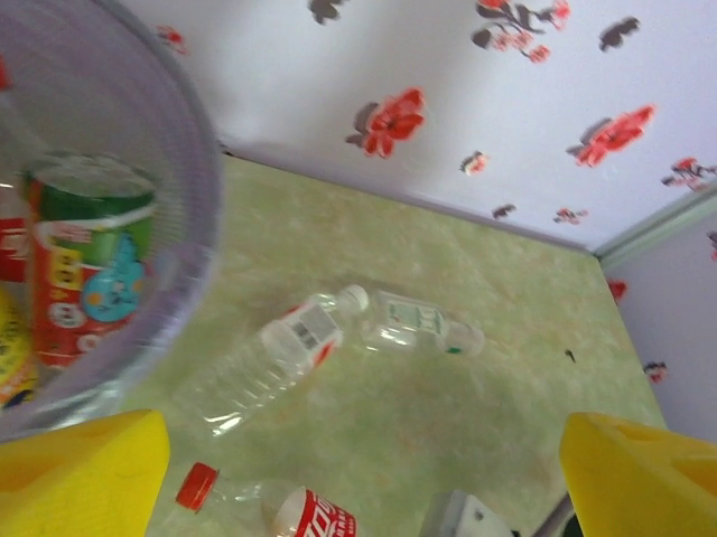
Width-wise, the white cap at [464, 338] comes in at 38 millimetres.
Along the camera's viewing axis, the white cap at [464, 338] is 544 millimetres out.
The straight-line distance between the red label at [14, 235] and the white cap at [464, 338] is 453 millimetres.
